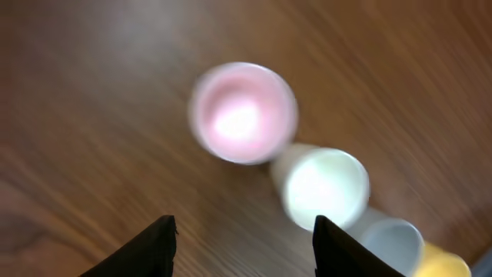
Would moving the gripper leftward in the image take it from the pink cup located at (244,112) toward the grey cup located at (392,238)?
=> no
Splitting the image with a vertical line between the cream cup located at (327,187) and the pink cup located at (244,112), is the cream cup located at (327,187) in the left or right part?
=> right
